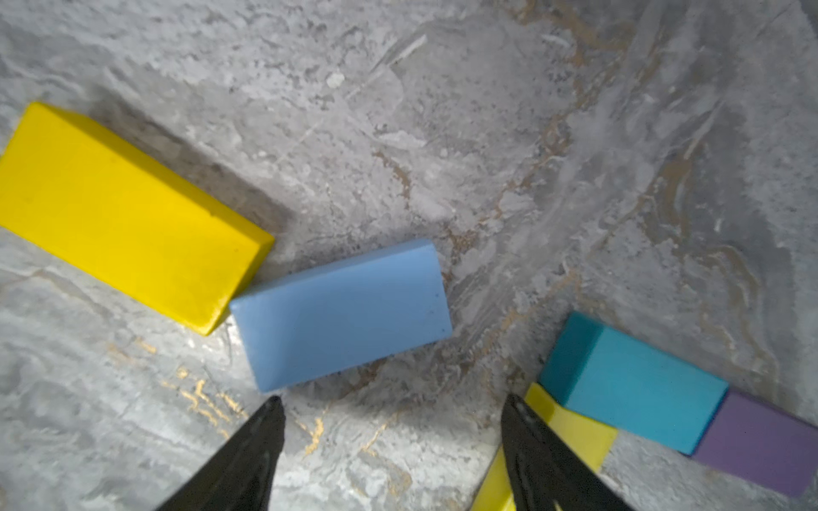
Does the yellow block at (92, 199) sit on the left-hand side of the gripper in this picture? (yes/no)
yes
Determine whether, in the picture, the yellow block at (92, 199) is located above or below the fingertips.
above
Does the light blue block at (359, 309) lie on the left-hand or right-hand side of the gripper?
left
